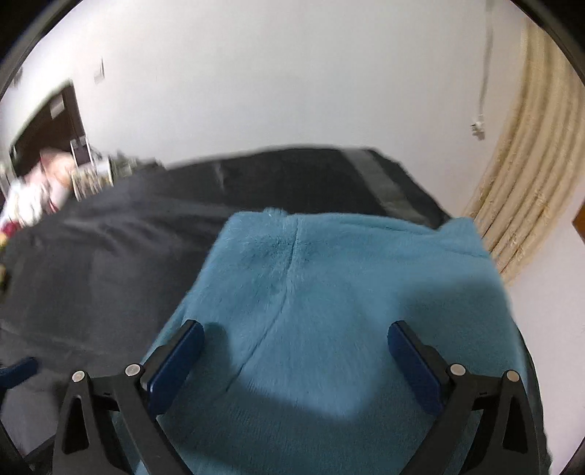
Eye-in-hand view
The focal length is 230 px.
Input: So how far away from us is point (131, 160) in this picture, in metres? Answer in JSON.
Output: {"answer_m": 0.783}
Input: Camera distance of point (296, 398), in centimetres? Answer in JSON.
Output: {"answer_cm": 8.3}
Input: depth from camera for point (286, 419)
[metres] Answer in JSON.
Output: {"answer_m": 0.076}
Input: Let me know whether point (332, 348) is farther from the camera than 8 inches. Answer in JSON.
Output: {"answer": false}
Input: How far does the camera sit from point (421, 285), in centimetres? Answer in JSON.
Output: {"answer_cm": 12.3}
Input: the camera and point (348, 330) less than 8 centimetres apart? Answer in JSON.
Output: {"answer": false}
